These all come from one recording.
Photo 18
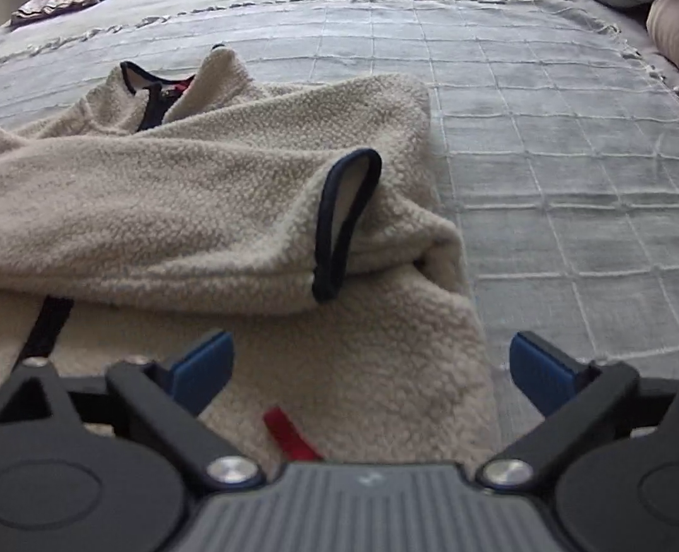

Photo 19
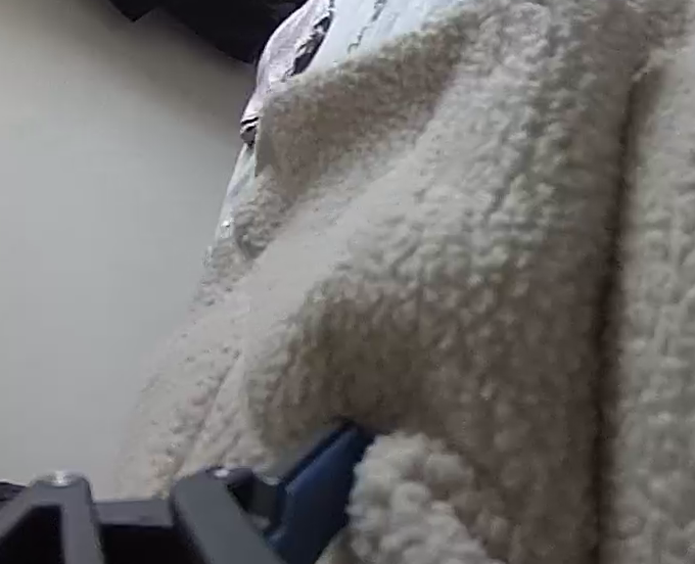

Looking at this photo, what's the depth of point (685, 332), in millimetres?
104mm.
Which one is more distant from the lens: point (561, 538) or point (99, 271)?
Point (99, 271).
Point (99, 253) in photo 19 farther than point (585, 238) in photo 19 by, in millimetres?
1893mm.
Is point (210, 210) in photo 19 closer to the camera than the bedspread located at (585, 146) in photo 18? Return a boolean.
False
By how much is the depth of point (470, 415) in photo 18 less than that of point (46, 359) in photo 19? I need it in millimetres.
1603mm.
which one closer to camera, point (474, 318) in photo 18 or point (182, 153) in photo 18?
Point (474, 318) in photo 18.
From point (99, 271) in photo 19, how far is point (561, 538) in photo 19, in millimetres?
2015mm.
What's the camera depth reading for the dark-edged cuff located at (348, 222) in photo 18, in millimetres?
264mm.
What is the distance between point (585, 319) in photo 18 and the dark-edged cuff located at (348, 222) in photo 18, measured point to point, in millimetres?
160mm.
